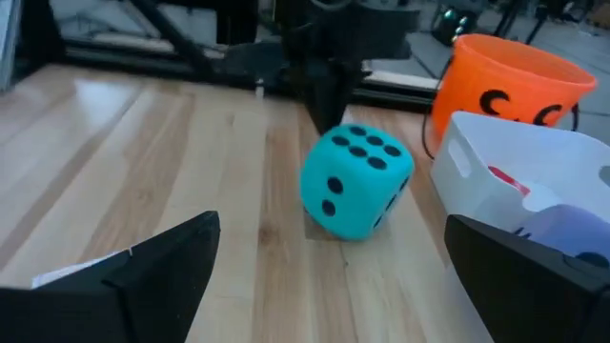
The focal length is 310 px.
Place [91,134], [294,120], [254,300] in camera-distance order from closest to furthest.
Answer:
[254,300] < [91,134] < [294,120]

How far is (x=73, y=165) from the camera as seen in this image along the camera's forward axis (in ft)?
1.00

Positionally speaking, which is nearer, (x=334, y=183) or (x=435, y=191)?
(x=334, y=183)

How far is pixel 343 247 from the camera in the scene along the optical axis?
289 mm

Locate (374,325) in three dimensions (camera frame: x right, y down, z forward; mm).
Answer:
(52, 117, 236)

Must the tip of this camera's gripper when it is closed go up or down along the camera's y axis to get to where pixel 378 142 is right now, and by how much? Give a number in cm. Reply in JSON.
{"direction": "up", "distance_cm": 4.6}

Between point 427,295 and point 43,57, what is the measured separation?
57.9 centimetres

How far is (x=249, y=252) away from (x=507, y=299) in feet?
0.71

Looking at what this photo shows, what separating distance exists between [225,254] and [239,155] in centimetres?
13.8

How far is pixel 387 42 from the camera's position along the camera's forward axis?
0.760ft

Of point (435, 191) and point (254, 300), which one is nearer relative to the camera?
point (254, 300)

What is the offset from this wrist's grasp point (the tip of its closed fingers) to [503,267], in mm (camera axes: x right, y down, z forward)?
(41, 6, -30)

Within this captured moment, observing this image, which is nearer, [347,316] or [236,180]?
[347,316]

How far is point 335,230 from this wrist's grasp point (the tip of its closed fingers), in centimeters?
17.9

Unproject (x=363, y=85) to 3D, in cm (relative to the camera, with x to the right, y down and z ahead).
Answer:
(10.3, -15.5, 54.9)

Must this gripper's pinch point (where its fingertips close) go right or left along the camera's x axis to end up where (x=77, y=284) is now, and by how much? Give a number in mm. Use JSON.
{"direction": "left", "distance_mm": 54}

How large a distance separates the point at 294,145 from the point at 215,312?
0.23 m

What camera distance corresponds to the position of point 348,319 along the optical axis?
0.24m

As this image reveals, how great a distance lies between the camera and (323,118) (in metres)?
0.30

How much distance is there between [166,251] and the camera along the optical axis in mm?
74

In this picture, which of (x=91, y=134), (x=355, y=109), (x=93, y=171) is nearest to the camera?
(x=93, y=171)

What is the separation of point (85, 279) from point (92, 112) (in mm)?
394

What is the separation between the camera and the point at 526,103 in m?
0.37

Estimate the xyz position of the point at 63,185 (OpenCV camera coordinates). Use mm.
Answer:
(-224, 12, 284)

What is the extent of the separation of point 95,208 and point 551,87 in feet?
1.61

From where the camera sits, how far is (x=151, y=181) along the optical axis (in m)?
0.31

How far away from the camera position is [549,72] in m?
0.44
